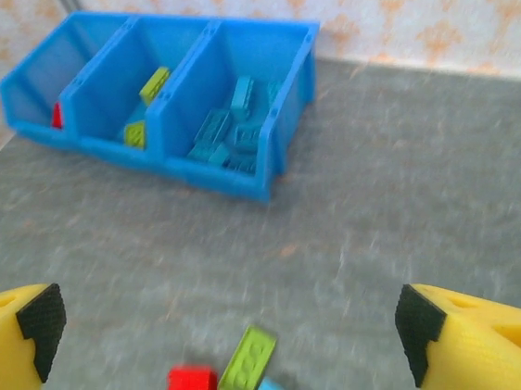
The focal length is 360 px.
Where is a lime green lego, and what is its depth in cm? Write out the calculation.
Position in the image: (246, 369)
Endpoints: (233, 356), (263, 371)
Span in the image = sqrt((263 - 233)^2 + (371 - 356)^2) = 34 px
Actual span ≈ 3.3 cm
Distance = focal length * actual span / span in the image = 360 * 3.3 / 34 = 34.9 cm
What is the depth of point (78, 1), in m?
0.79
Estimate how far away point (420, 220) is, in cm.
40.9
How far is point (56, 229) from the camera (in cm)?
51.3
